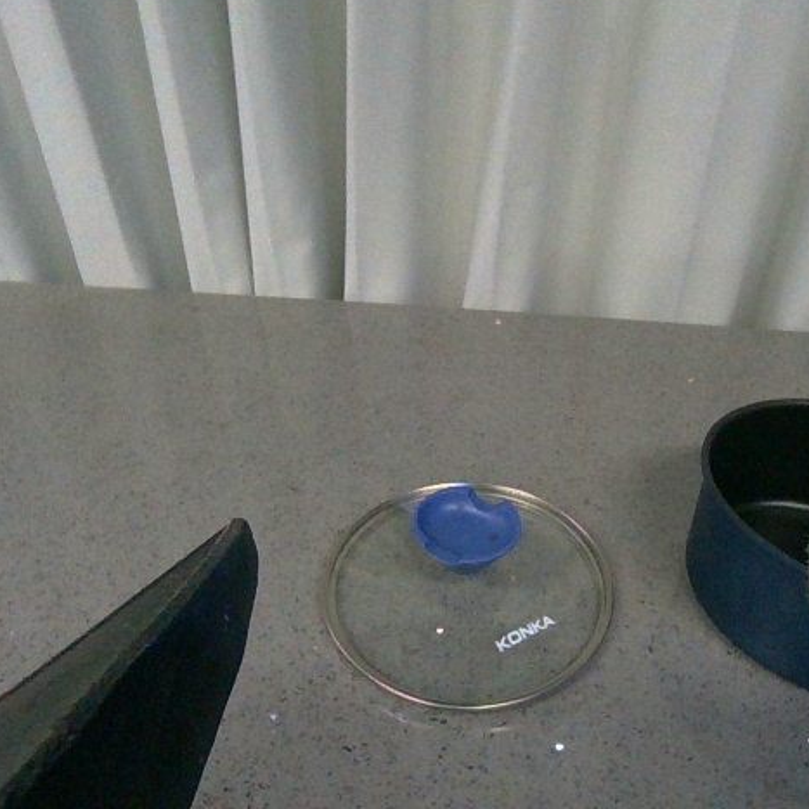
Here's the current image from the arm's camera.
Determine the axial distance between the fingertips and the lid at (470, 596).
8.5 inches.
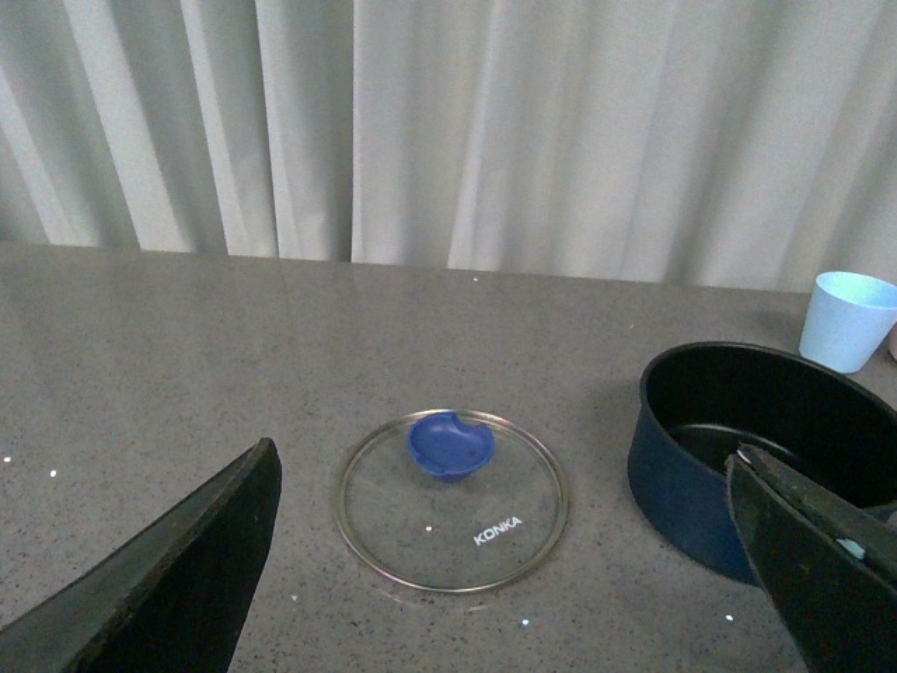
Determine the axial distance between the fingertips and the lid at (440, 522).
7.7 inches.
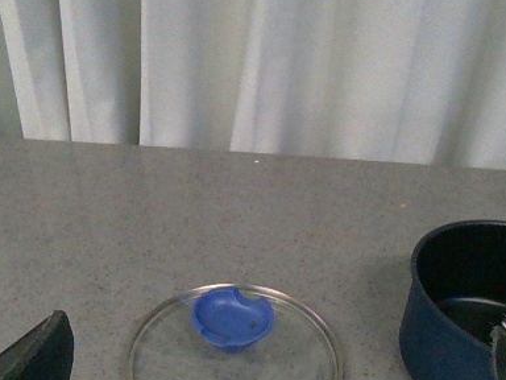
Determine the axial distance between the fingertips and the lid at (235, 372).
8.4 inches.
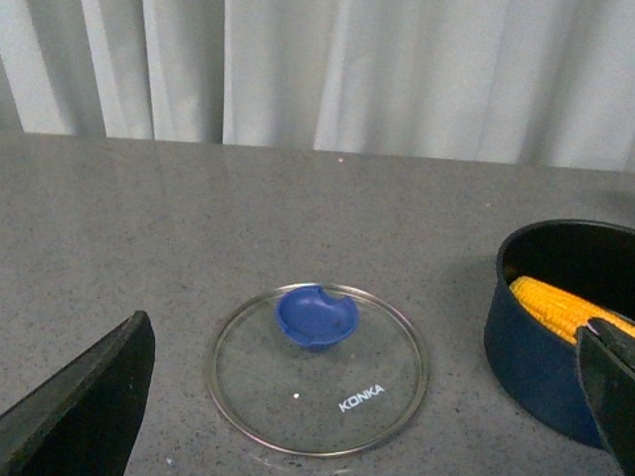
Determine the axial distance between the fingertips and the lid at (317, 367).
8.6 inches.
